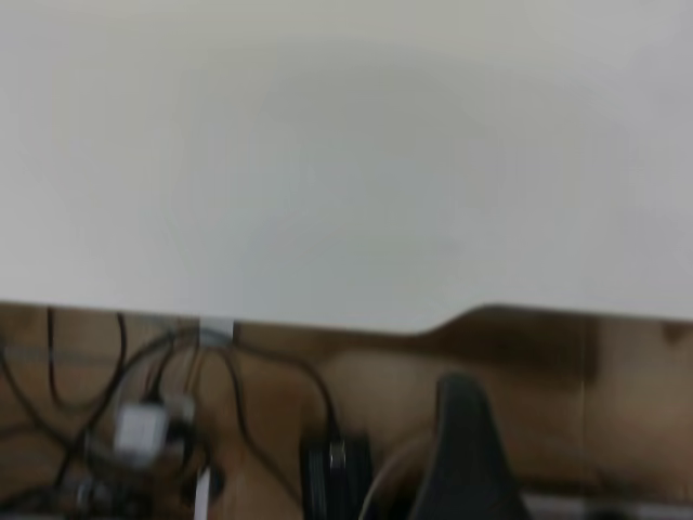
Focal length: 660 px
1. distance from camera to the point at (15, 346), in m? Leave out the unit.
1.272
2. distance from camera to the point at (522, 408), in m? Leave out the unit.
1.256
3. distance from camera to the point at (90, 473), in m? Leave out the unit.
1.243
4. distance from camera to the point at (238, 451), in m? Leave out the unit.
1.249
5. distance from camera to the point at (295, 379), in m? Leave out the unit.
1.264
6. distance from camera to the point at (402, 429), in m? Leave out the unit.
1.252
